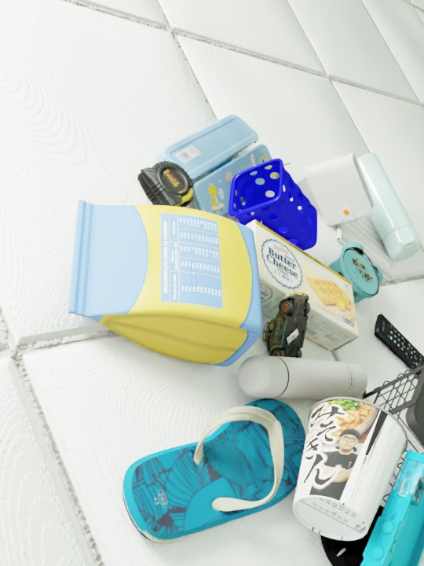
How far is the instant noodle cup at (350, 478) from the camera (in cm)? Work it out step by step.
Edges: (363, 400), (329, 538)
Real size parallel to the image plane ≈ 16.4 cm
Size in pixels = √((363 − 329)² + (538 − 400)²) = 142 px
Focal length ≈ 720 px
Distance = focal length × real size / size in pixels = 720 × 16.4 / 142 = 83.2 cm
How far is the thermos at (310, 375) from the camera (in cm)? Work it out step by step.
Edges: (237, 376), (367, 380)
Real size parallel to the image plane ≈ 16.7 cm
Size in pixels = √((367 − 237)² + (380 − 376)²) = 130 px
Distance = focal length × real size / size in pixels = 720 × 16.7 / 130 = 92.5 cm
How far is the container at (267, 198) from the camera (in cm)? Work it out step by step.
Edges: (233, 177), (315, 244)
Real size parallel to the image plane ≈ 15.2 cm
Size in pixels = √((315 − 233)² + (244 − 177)²) = 106 px
Distance = focal length × real size / size in pixels = 720 × 15.2 / 106 = 103.2 cm
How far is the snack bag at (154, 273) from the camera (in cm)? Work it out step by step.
Edges: (70, 283), (259, 283)
Real size parallel to the image plane ≈ 21.2 cm
Size in pixels = 259 − 70 = 189 px
Distance = focal length × real size / size in pixels = 720 × 21.2 / 189 = 80.8 cm
